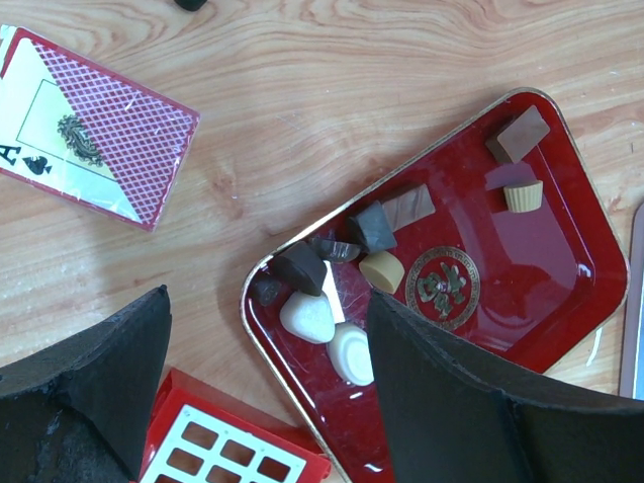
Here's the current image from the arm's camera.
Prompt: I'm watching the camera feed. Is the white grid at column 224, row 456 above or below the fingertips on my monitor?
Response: below

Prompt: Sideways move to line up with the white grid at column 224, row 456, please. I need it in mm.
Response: left by 22

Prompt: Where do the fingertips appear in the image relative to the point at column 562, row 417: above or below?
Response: above

